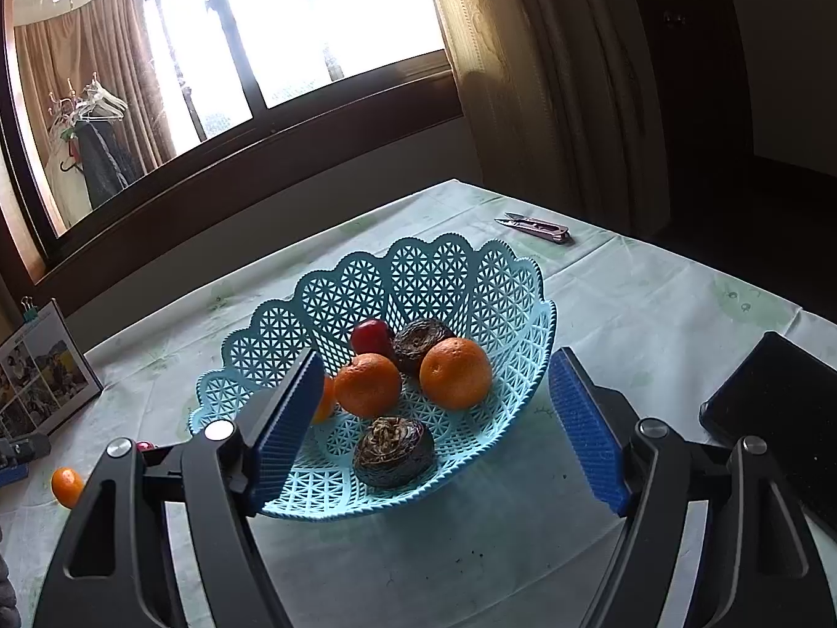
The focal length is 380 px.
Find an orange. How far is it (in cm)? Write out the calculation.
Position in the image: (456, 371)
Endpoints: (422, 391), (487, 358)
Apparent size = sqrt((487 - 422)**2 + (391 - 358)**2) = 73 px
Physical size ~ 3.7 cm
Distance from the camera = focal length * physical size / apparent size = 380 * 3.7 / 73 = 19.3 cm
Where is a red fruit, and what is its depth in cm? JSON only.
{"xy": [370, 338], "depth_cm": 24.8}
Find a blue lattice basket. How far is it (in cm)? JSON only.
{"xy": [486, 293], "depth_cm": 24.0}
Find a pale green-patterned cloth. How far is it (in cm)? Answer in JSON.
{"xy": [497, 563], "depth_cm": 11.6}
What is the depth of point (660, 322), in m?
0.20
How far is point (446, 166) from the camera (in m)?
0.84
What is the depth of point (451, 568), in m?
0.12
